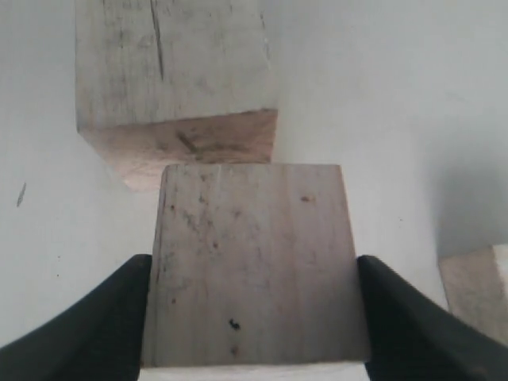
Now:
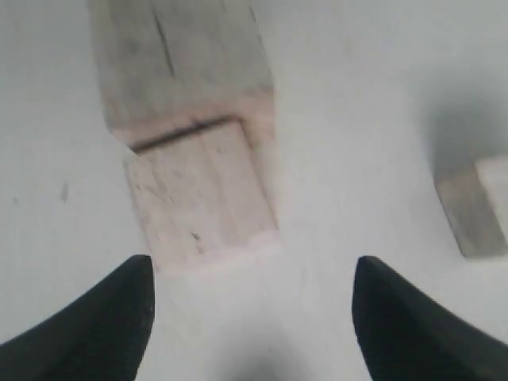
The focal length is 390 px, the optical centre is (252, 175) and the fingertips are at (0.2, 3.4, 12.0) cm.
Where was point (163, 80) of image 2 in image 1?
[150, 82]
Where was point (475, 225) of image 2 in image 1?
[482, 320]
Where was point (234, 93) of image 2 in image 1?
[232, 111]
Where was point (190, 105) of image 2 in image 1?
[179, 118]
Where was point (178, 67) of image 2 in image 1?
[170, 69]
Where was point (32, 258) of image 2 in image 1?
out of view
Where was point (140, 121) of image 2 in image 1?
[117, 126]
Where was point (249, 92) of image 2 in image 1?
[250, 114]
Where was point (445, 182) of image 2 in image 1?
[452, 263]
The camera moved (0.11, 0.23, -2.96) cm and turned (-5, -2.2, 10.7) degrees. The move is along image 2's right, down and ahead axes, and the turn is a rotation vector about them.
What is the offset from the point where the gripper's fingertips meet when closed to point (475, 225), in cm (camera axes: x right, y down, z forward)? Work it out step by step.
Same point in image 1: (482, 320)
Lens distortion: small
With the camera's turn undone = (482, 320) rotated by (5, 2.2, -10.7) degrees = (517, 240)
Disparity in x = 517 − 475 = 42 px
Pixels from centre = 517 − 252 = 265 px
Depth = (focal length × move right − pixels from centre × move ahead) ÷ disparity = (390 × 0.11 − 265 × (-2.96)) ÷ 42 = (42.9 − (-784.4)) ÷ 42 = 827.3 ÷ 42 = 19.7 cm
Right of the camera ≈ 11.1 cm
Down from the camera ≈ 2.5 cm
From the fingertips = (right, down, depth) − fingertips = (11.1, 2.5, 19.7) − (0.2, 3.4, 12.0) = (10.9, -0.9, 7.7) cm
Between the fingers? no
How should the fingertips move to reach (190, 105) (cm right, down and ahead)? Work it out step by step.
Same point in image 1: (179, 118)
Lens distortion: small
With the camera's turn undone = (179, 118) rotated by (5, 2.2, -10.7) degrees = (181, 97)
Disparity in x = 181 − 190 = -9 px, too small to triangulate
Depth by eye ≈ 17.6 cm
Right of the camera = (x − centre x) × depth ÷ focal length = (190 − 252) × 17.6 ÷ 390 = -2.8 cm
Down from the camera = (y − centre y) × depth ÷ focal length = (105 − 175) × 17.6 ÷ 390 = -3.2 cm
From the fingertips = (right, down, depth) − fingertips = (-2.8, -3.2, 17.6) − (0.2, 3.4, 12.0) = (-3.0, -6.6, 5.6) cm
Between the fingers? no
